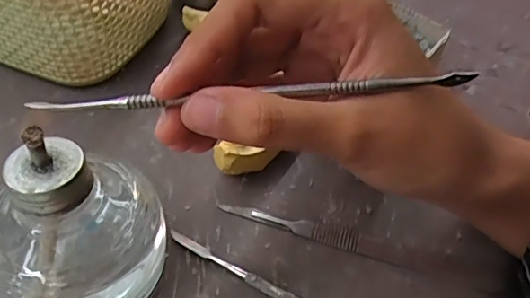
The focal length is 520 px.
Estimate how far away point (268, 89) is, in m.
0.18
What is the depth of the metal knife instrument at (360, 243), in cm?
25.8
